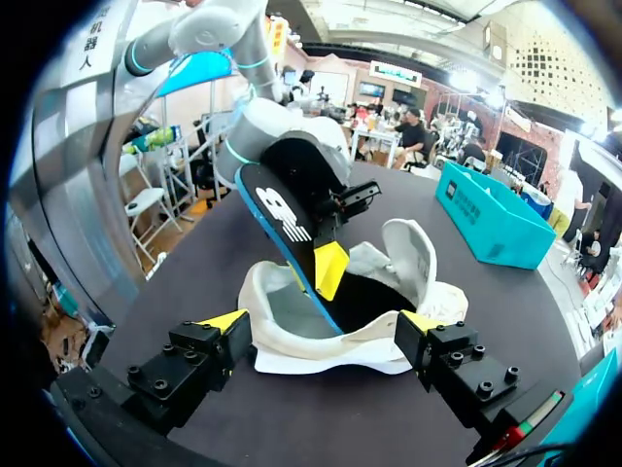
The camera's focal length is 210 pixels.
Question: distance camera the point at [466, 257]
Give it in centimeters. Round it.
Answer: 39 cm.

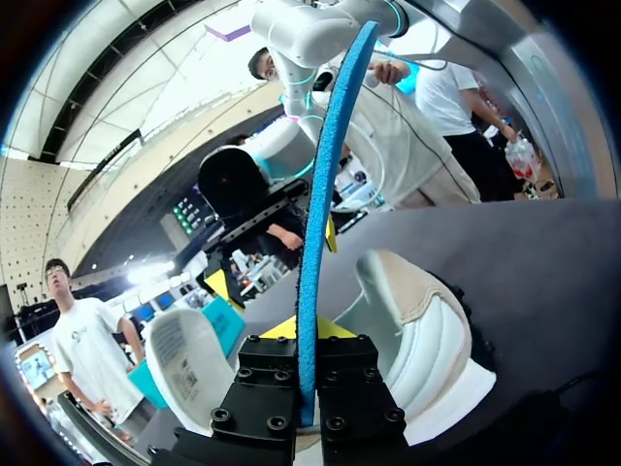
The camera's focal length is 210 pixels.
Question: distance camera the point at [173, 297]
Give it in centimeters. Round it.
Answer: 531 cm.

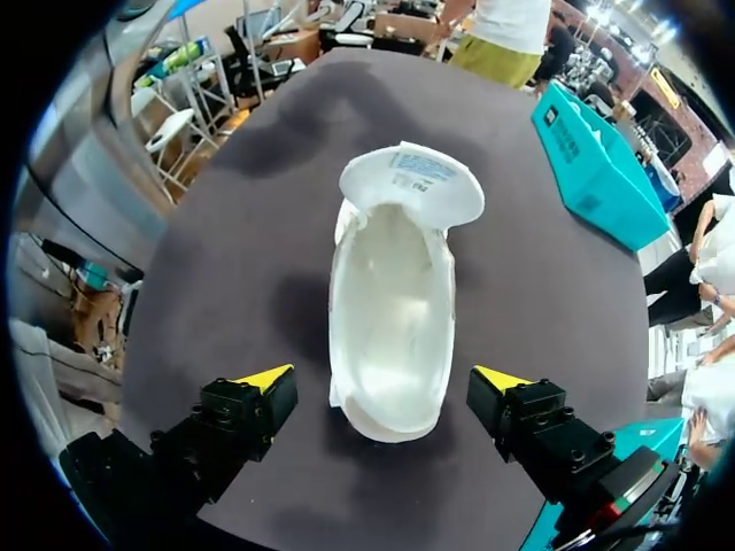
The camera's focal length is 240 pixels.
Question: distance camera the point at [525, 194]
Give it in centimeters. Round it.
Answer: 34 cm.

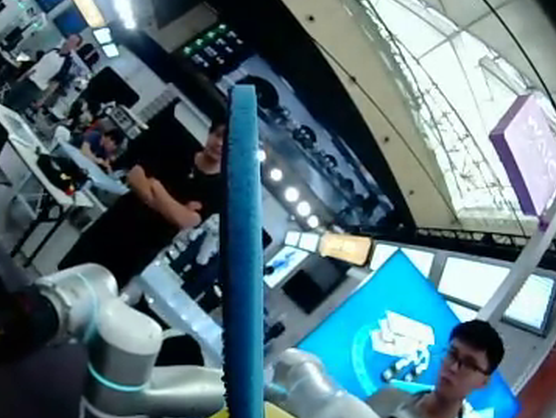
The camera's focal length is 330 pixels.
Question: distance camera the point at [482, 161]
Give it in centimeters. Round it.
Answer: 451 cm.

